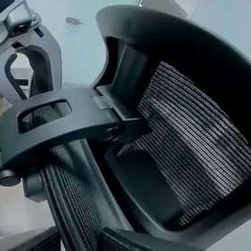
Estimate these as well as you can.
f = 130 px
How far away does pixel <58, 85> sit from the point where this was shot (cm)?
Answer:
19.0
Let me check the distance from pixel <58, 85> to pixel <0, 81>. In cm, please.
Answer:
8.4
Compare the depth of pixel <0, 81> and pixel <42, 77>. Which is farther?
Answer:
pixel <42, 77>
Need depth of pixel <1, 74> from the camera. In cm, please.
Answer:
11.9
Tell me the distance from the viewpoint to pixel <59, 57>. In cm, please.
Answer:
17.4
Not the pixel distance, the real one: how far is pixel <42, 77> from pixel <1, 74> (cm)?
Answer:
6.8
